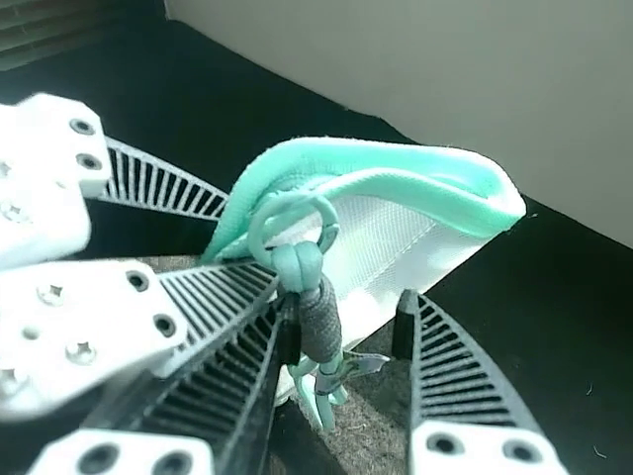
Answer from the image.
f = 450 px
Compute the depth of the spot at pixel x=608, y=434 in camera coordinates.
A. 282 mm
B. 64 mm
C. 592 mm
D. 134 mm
A. 282 mm
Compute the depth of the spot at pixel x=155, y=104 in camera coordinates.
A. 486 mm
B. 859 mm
A. 486 mm
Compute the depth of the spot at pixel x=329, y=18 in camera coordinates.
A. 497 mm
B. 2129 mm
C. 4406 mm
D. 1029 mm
A. 497 mm
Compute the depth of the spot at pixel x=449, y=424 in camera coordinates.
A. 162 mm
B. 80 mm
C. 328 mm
B. 80 mm
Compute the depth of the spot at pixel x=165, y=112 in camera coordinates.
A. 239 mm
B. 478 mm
B. 478 mm
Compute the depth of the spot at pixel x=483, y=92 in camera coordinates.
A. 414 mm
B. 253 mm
A. 414 mm
